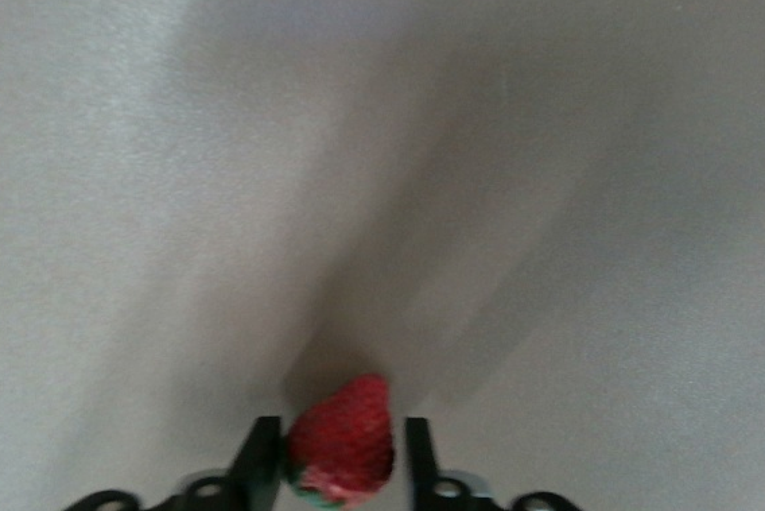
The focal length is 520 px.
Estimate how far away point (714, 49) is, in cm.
12.7
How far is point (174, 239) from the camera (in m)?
0.14
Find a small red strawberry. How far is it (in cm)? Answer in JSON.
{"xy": [338, 442], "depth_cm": 14.1}
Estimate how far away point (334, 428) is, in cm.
14.2
